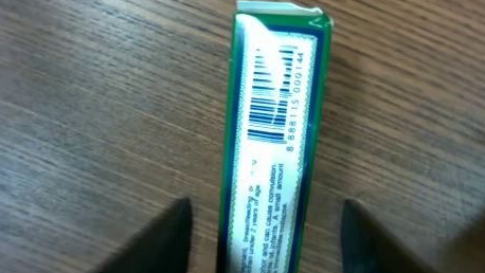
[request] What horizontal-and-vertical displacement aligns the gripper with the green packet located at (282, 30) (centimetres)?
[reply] 0.4 cm to the right, 5.1 cm up
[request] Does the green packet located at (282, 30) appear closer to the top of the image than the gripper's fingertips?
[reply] yes
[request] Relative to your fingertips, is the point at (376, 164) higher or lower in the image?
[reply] higher
